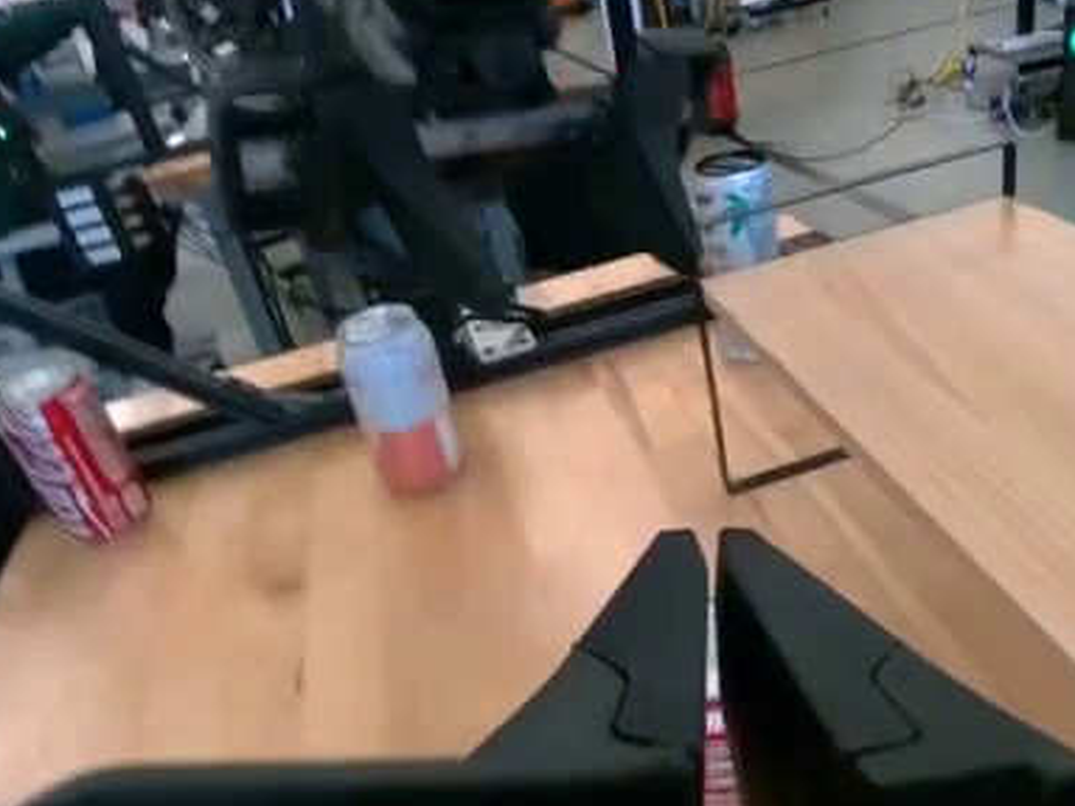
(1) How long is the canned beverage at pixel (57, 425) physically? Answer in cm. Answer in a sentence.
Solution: A ruler laid along the canned beverage at pixel (57, 425) would read about 13.3 centimeters.
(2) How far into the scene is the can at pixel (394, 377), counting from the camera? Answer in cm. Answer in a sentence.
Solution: The photo places the can at pixel (394, 377) at a depth of 60.2 centimeters.
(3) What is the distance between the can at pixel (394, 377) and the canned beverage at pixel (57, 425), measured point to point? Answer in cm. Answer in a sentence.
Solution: The estimated distance from the canned beverage at pixel (57, 425) to the can at pixel (394, 377) is 24.1 centimeters.
